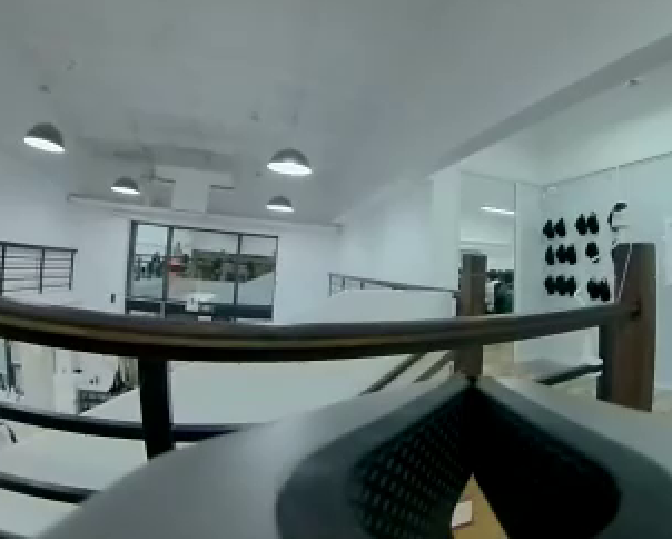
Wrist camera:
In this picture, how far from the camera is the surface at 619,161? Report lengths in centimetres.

255.3 centimetres.

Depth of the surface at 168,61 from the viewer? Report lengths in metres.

3.571 metres.

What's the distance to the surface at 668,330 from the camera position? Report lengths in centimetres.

210.3 centimetres.

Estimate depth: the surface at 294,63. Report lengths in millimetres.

3434 millimetres.

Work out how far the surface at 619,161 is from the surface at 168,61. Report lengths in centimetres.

527.6 centimetres.

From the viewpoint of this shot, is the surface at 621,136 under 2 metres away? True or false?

False.

